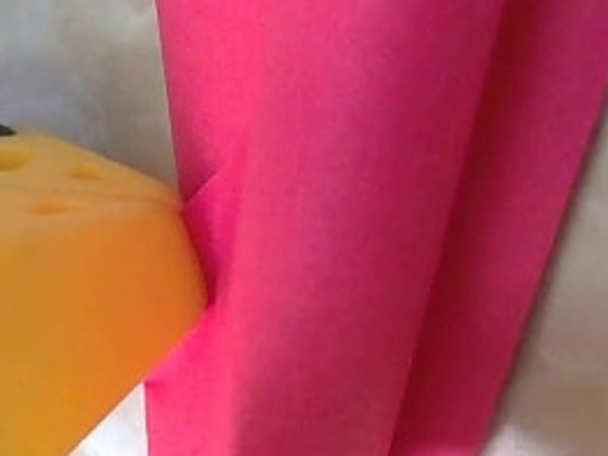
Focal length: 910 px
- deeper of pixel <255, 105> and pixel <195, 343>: pixel <195, 343>
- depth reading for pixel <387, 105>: 0.077 metres
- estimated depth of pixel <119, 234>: 0.101 metres
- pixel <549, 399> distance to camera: 0.087 metres
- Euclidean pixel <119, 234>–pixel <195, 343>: 0.026 metres
